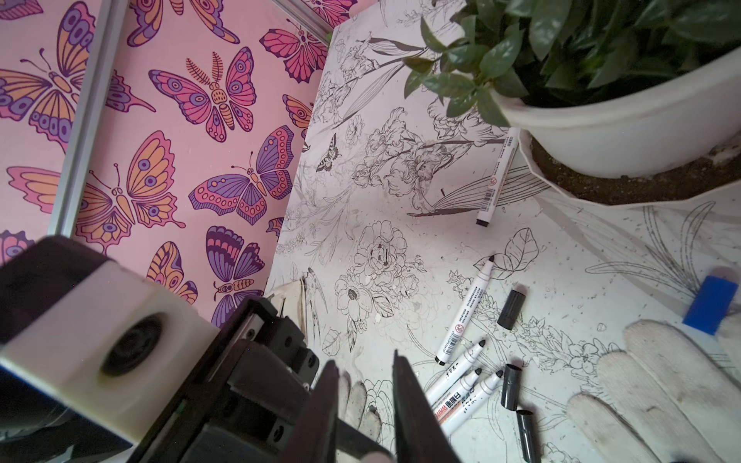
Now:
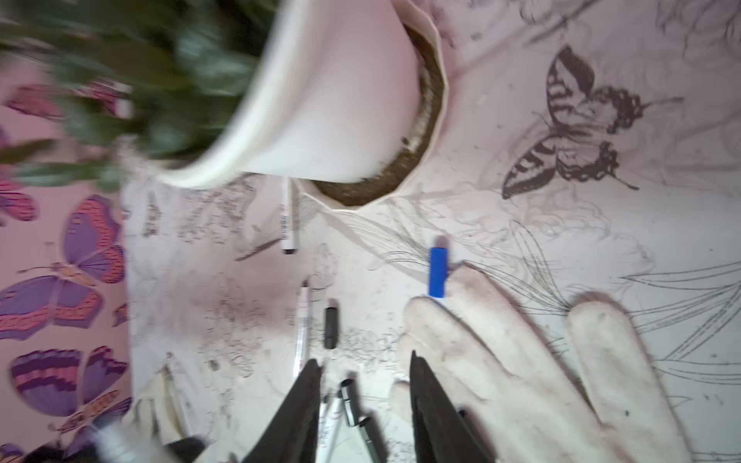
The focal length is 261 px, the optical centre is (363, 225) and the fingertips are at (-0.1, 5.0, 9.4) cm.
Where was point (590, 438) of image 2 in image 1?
out of view
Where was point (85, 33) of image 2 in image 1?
out of view
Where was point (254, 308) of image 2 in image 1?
[415, 262]
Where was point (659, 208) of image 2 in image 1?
out of view
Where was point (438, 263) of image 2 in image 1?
[718, 298]
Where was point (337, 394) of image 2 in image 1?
[496, 373]
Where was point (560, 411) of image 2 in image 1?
out of view
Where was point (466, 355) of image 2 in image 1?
[723, 408]
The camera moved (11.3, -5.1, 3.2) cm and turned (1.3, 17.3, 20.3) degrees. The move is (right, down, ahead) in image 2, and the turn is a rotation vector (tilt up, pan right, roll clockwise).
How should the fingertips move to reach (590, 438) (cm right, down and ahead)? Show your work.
In image 1: out of view, so can't triangulate
Depth by eye ≈ 15.2 cm
Right of the camera ≈ 13.3 cm
Down from the camera ≈ 11.6 cm
Offset = (right, down, depth) - fingertips = (13.3, 11.6, 15.2) - (-0.1, 5.0, 9.4) = (13.4, 6.6, 5.8) cm
If I closed now, would that point be between the fingertips? no
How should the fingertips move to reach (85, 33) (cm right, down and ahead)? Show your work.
In image 1: out of view, so can't triangulate
Depth by eye ≈ 8.2 cm
Right of the camera ≈ -8.8 cm
Down from the camera ≈ -5.7 cm
Offset = (right, down, depth) - fingertips = (-8.8, -5.7, 8.2) - (-0.1, 5.0, 9.4) = (-8.7, -10.7, -1.2) cm
If I closed now, would that point be between the fingertips? no
